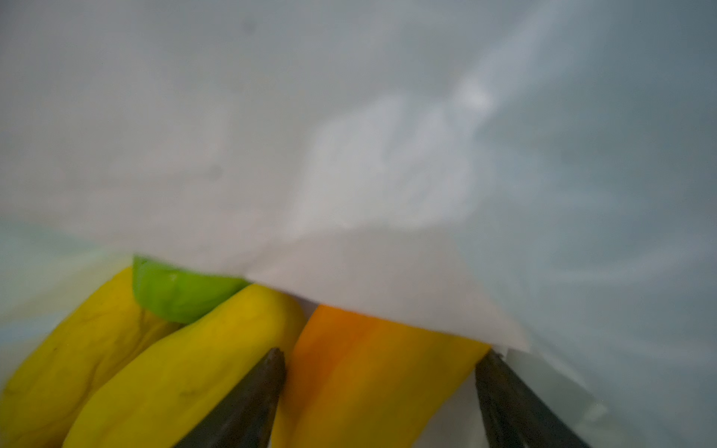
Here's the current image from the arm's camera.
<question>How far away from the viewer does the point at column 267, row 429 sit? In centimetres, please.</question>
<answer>Estimated at 8.0 cm.</answer>
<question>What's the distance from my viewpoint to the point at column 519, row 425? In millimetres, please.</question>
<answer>Depth: 68 mm.</answer>
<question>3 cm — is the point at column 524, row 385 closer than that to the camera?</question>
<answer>nope</answer>
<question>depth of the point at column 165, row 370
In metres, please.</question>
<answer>Looks like 0.099 m.</answer>
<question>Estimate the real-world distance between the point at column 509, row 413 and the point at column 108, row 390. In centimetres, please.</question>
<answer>About 14.7 cm.</answer>
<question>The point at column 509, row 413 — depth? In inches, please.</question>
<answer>2.8 in from the camera.</answer>
